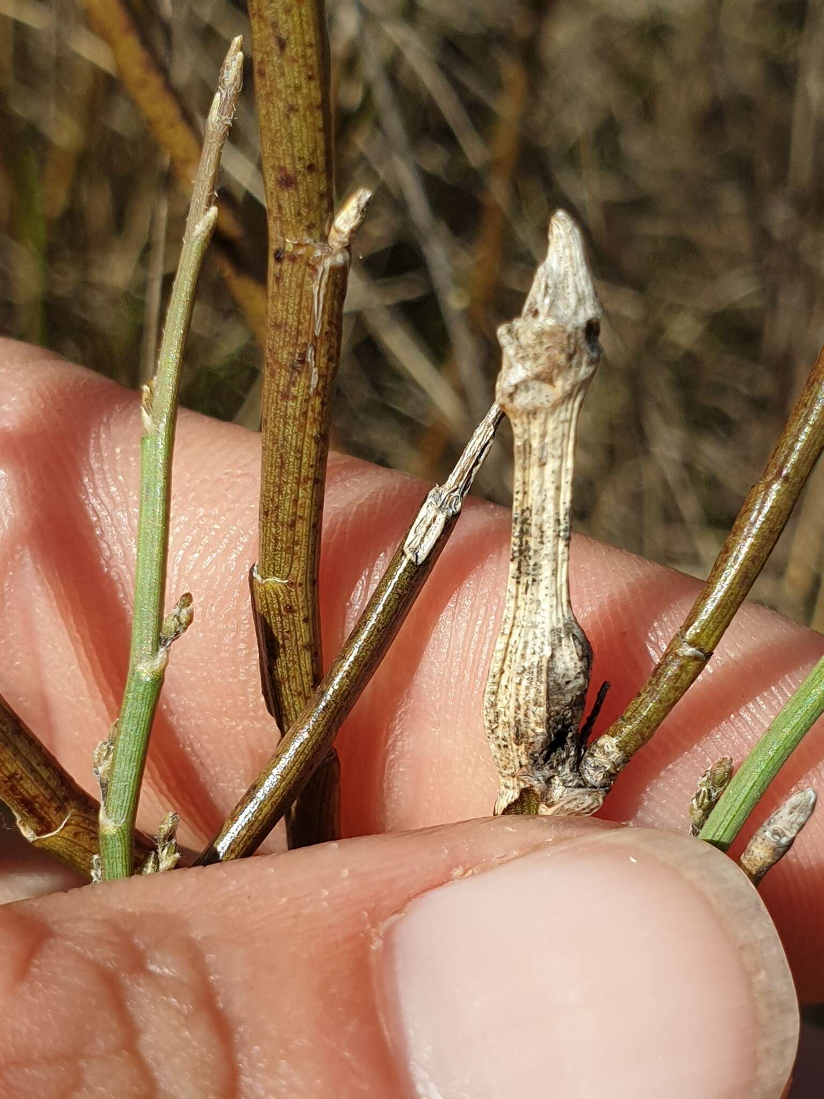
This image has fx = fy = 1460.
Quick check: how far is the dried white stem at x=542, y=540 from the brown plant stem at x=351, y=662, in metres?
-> 0.010 m
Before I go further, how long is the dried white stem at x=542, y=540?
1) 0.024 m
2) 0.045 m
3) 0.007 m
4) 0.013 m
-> 1
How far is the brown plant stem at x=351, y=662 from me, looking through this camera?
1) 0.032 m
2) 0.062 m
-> 2
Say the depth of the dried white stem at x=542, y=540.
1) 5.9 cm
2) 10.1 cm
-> 1
